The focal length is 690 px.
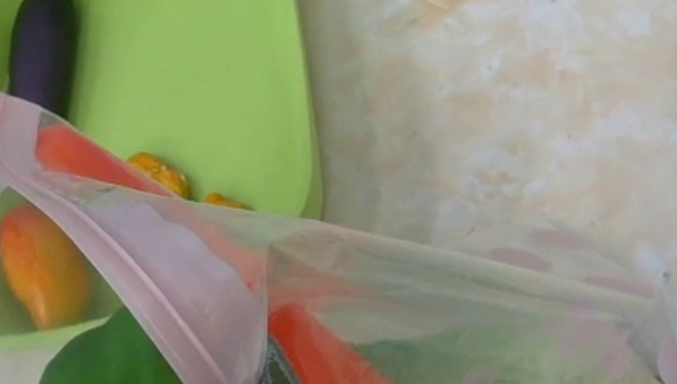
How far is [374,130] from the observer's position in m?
0.451

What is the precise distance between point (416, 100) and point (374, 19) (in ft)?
0.238

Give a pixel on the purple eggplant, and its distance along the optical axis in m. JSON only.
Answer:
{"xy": [41, 27], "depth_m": 0.542}

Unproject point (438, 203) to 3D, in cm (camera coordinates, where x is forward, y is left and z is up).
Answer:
(41.8, -5.9, -0.7)

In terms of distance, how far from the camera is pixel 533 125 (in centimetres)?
41.5

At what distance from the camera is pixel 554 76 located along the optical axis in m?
0.422

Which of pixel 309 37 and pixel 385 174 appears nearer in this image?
pixel 385 174

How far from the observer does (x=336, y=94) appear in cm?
47.1

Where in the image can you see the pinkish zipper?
[119, 240]

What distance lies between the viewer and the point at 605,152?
0.396 metres

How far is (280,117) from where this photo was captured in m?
0.475

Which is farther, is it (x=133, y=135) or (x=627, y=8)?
(x=133, y=135)

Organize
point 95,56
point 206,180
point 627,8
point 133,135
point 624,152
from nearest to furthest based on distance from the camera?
point 624,152 → point 627,8 → point 206,180 → point 133,135 → point 95,56

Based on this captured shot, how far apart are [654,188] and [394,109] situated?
0.157 m

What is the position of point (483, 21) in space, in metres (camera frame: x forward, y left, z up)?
(0.451, -0.089, 0.106)

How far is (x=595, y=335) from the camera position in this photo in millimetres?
332

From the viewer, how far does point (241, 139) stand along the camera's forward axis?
481mm

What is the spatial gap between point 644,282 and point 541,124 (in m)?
0.106

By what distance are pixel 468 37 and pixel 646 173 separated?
137mm
